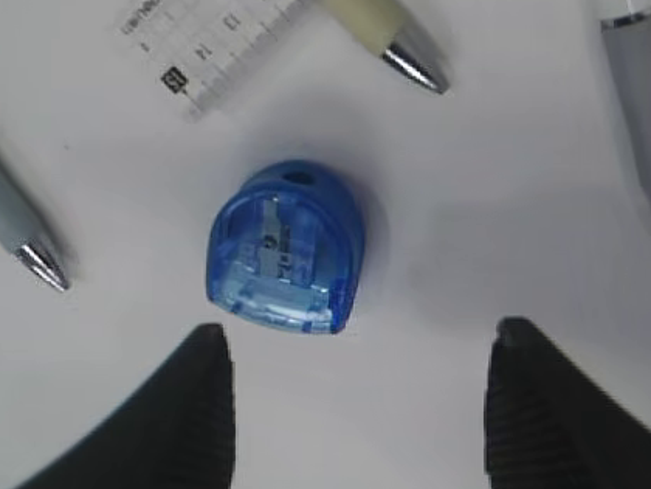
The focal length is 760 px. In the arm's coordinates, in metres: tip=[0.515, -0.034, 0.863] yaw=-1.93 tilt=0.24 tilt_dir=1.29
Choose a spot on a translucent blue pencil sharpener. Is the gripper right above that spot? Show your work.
Translucent blue pencil sharpener: at (287, 242)
Going straight down, the gripper lands at: (417, 165)
Offset right in the picture: about -0.028 m
Offset up in the picture: about -0.015 m
Picture right, in the arm's axes = (cos(yaw), sin(yaw)) = (cos(-1.93), sin(-1.93)) = (-0.352, -0.936)
Picture up, in the arm's axes = (-sin(yaw), cos(yaw)) = (0.936, -0.352)
Move = offset right * picture right + offset up * picture up = -0.028 * (-0.352, -0.936) + (-0.015) * (0.936, -0.352) = (-0.004, 0.031) m
Target = tip + move = (0.515, -0.034) + (-0.004, 0.031) = (0.511, -0.003) m
Distance to move = sqrt((-0.004)^2 + 0.031^2) = 0.031 m
Lined up (within 0.02 m)? 0.031 >= 0.02, so no
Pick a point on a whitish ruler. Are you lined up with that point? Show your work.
Whitish ruler: at (214, 6)
Going straight down, the gripper lands at: (417, 165)
Offset right in the picture: about -0.046 m
Offset up in the picture: about 0.037 m
Picture right, in the arm's axes = (cos(yaw), sin(yaw)) = (cos(-1.93), sin(-1.93)) = (-0.352, -0.936)
Picture up, in the arm's axes = (-sin(yaw), cos(yaw)) = (0.936, -0.352)
Move = offset right * picture right + offset up * picture up = -0.046 * (-0.352, -0.936) + 0.037 * (0.936, -0.352) = (0.051, 0.030) m
Target = tip + move = (0.515, -0.034) + (0.051, 0.030) = (0.566, -0.004) m
Distance to move = sqrt(0.051^2 + 0.030^2) = 0.059 m
Lined up (within 0.02 m)? 0.059 >= 0.02, so no
